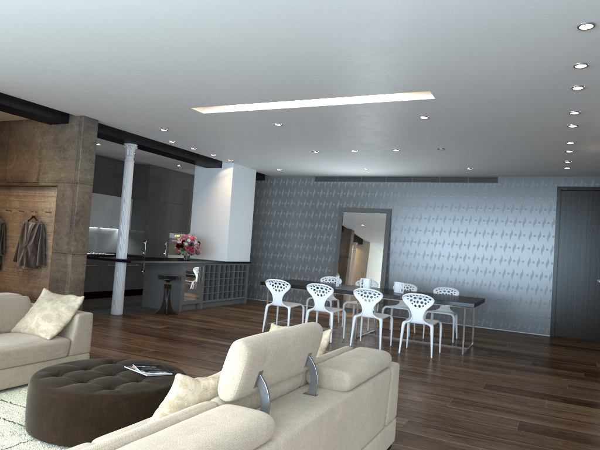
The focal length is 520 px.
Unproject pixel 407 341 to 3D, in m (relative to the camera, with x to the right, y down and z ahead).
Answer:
(1.54, 1.68, 7.45)

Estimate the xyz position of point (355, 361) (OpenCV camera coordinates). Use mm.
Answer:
(326, 797, 3026)

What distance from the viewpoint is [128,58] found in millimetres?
4872

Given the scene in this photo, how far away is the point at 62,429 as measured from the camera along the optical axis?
3157 mm

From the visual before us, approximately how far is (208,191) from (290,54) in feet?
22.7

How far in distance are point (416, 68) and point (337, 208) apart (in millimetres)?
7193

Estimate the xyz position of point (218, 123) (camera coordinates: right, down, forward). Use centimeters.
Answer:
(-115, -143, 734)

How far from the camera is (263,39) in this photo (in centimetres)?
421

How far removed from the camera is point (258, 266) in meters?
12.5

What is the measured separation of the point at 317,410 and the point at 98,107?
575 centimetres

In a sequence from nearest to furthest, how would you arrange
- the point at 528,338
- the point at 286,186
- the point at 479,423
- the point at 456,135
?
1. the point at 479,423
2. the point at 456,135
3. the point at 528,338
4. the point at 286,186

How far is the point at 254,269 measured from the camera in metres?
12.6

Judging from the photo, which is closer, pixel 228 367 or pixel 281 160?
pixel 228 367

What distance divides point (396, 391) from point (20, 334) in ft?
10.9

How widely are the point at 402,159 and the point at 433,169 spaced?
1065 mm

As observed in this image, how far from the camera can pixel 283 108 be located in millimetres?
6274

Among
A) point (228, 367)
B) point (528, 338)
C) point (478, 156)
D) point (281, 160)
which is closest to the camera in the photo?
point (228, 367)

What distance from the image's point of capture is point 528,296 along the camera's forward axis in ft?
32.4

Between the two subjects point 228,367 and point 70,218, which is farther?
point 70,218

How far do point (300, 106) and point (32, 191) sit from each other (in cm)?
453

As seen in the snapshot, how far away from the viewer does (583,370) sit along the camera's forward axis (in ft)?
22.0

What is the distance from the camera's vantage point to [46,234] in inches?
304

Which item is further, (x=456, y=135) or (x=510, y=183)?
(x=510, y=183)
